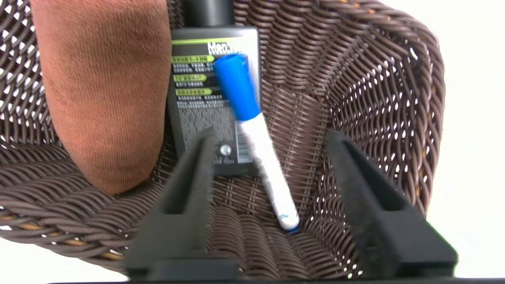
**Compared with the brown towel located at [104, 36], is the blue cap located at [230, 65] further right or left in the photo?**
Right.

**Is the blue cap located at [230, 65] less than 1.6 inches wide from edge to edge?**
Yes.

